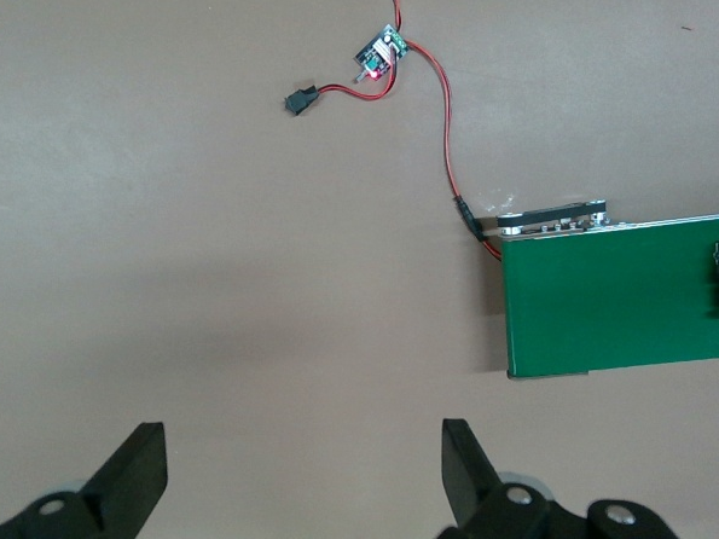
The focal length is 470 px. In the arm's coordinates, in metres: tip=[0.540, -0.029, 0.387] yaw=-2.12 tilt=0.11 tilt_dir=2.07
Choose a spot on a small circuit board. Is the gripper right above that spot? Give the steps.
Small circuit board: pixel (377, 53)
Spot straight below the gripper: (346, 245)
Gap right in the image ≈ 0.037 m
Gap up in the image ≈ 0.211 m
Image right, in the arm's axes = (cos(yaw), sin(yaw)) = (cos(-2.12), sin(-2.12)) = (-0.522, -0.853)
Image up, in the arm's axes = (-sin(yaw), cos(yaw)) = (0.853, -0.522)
Move = gap right * image right + gap up * image up = 0.037 * (-0.522, -0.853) + 0.211 * (0.853, -0.522) = (0.161, -0.142) m
Target = tip + move = (0.540, -0.029) + (0.161, -0.142) = (0.701, -0.171) m
Distance to move = sqrt(0.161^2 + (-0.142)^2) = 0.215 m
Lined up (within 0.02 m)? 0.215 >= 0.02, so no
